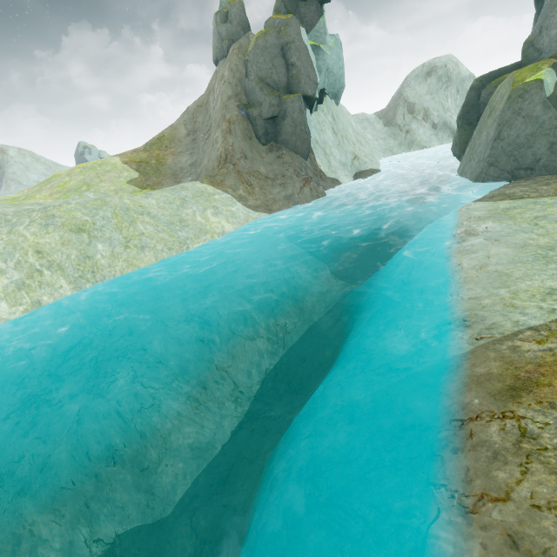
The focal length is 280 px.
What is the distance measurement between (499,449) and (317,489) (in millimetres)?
3234

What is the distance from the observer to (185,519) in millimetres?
9648

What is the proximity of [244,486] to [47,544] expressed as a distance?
6230 millimetres

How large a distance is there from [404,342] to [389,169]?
41.5 m

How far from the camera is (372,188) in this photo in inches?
1114

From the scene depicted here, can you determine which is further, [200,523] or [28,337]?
[28,337]

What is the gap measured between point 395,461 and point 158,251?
15.4 m

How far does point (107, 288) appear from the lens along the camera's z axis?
1445cm

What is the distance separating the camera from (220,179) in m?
23.2

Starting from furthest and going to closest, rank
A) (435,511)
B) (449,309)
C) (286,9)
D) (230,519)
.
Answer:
1. (286,9)
2. (230,519)
3. (449,309)
4. (435,511)

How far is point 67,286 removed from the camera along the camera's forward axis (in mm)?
13883

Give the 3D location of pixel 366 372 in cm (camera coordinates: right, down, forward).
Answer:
(224, 239, 706)

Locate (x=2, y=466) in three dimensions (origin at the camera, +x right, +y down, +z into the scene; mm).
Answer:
(-9085, 6166, 9156)

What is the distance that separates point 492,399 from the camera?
14.7 ft

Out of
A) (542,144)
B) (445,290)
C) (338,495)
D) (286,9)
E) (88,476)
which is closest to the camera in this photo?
(338,495)

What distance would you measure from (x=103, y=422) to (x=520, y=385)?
1205 centimetres

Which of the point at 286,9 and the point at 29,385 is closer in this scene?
the point at 29,385

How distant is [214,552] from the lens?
8.42 m

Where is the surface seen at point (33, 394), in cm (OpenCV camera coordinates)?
(-938, 445, 1066)

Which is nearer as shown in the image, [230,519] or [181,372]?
[230,519]

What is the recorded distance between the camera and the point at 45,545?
8.66 m

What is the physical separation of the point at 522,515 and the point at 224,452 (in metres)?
10.4

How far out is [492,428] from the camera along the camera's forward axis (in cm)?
403
